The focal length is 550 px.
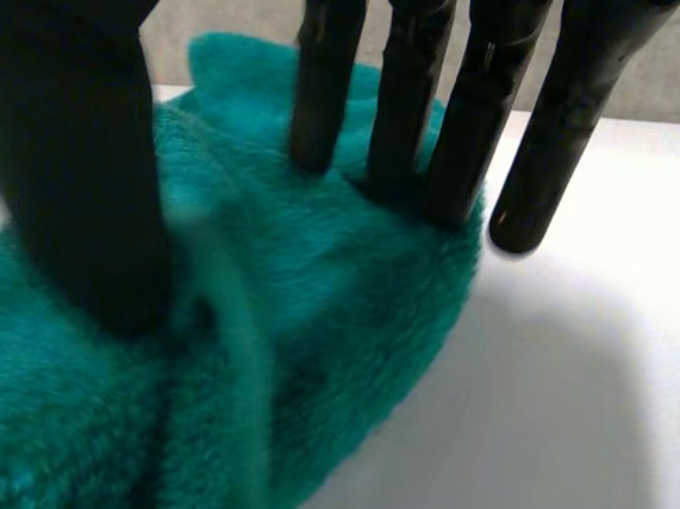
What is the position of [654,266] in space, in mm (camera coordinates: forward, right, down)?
(313, 177, 7)

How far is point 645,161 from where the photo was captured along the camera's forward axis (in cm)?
43.0

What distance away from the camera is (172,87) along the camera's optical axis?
767mm

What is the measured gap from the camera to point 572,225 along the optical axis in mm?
351

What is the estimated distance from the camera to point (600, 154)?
0.445m

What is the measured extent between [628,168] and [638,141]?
2.50 inches

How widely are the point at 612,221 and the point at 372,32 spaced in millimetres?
374

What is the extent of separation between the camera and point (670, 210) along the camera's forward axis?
36.5 centimetres

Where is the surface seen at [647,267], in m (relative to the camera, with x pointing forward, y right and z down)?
(0.313, 0.173, 0.008)

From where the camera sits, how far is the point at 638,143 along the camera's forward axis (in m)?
0.464

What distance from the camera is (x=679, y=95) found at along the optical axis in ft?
1.662

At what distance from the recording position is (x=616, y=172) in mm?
414

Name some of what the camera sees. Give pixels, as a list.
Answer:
- towel [95,436]
